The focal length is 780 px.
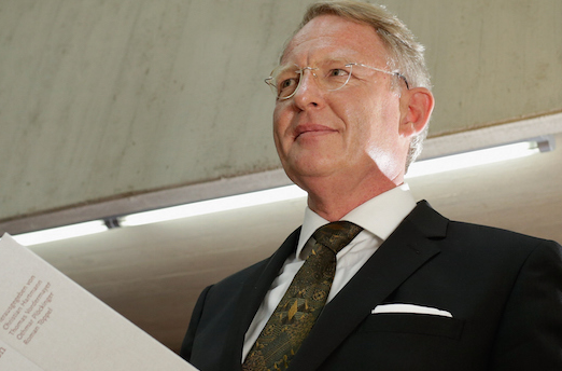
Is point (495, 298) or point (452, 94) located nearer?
point (495, 298)

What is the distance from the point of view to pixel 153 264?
140 inches

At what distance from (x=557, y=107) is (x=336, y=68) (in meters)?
0.76

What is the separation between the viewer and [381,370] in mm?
1047

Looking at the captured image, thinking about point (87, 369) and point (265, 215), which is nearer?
point (87, 369)

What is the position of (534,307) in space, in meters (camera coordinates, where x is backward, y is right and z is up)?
(-1.04, 0.34, -0.17)

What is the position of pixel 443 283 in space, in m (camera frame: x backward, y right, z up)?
(-1.14, 0.24, -0.14)

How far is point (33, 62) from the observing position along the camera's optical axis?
346 centimetres

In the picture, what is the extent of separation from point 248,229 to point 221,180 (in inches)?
18.9

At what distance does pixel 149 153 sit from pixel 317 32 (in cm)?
142

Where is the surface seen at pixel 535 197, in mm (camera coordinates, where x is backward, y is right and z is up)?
(-2550, 850, -42)

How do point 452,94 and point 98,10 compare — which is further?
point 98,10

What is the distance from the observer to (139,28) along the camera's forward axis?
3.17 m

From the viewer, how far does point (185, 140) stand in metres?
2.78

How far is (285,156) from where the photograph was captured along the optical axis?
1.44 m

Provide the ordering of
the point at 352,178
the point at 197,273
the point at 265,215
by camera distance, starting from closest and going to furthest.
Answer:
the point at 352,178 < the point at 265,215 < the point at 197,273

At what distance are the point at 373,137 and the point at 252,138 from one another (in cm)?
119

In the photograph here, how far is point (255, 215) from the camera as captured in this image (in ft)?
9.62

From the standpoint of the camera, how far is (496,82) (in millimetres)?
2109

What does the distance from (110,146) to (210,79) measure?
0.47m

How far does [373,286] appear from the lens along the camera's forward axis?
114 cm

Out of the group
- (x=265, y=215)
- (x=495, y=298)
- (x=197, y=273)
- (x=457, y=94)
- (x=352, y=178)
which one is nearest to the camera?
(x=495, y=298)

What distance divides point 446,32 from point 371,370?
1.48 m
